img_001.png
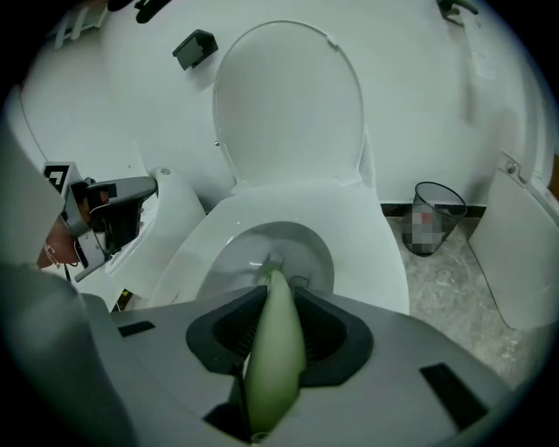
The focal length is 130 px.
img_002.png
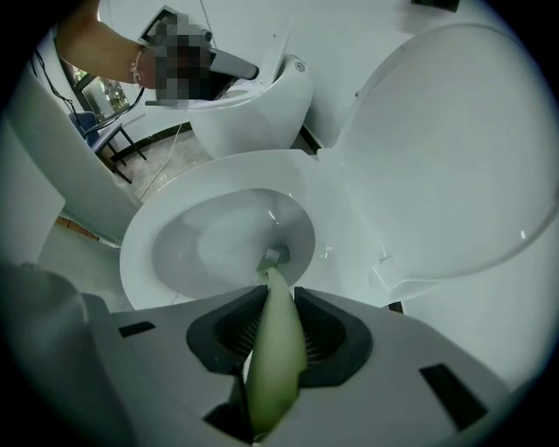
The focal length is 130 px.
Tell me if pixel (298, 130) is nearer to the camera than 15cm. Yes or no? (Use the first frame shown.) no
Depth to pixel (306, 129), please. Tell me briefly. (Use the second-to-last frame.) I'd say 24.7cm.
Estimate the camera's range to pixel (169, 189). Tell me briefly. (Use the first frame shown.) 50.7cm or so.
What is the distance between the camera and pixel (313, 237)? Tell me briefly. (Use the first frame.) That's 22.6cm.
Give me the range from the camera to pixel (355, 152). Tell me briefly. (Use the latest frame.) Approximately 24.0cm.
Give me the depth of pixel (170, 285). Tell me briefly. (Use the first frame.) The camera is 16.7cm from pixel (170, 285).
